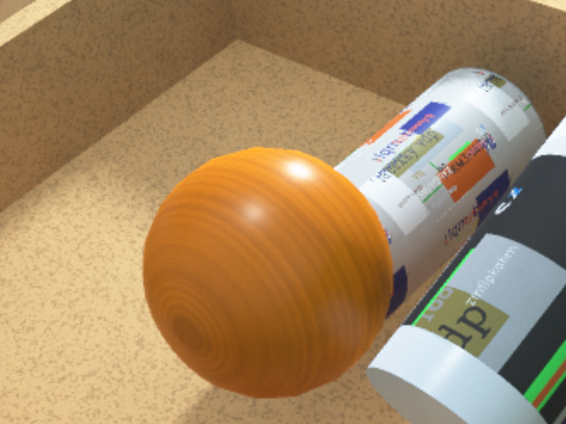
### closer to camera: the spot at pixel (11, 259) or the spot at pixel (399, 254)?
The spot at pixel (399, 254).

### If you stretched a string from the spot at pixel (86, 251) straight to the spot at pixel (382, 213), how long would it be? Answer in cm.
13.7 cm.

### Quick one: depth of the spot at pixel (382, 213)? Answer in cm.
43.1 cm.

